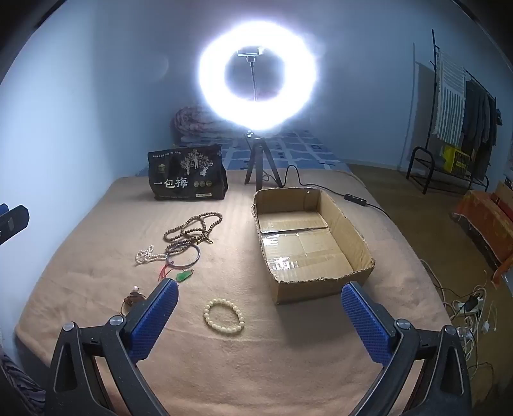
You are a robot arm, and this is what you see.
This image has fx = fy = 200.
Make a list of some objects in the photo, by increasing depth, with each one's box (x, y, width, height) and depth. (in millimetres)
1. white bead necklace: [204, 298, 41, 36], 255 mm
2. green jade pendant: [175, 269, 19, 13], 331 mm
3. white bead necklace: [135, 245, 32, 20], 371 mm
4. cardboard box: [253, 188, 122, 116], 381 mm
5. black inline cable controller: [344, 193, 23, 13], 524 mm
6. black snack bag: [148, 145, 80, 55], 531 mm

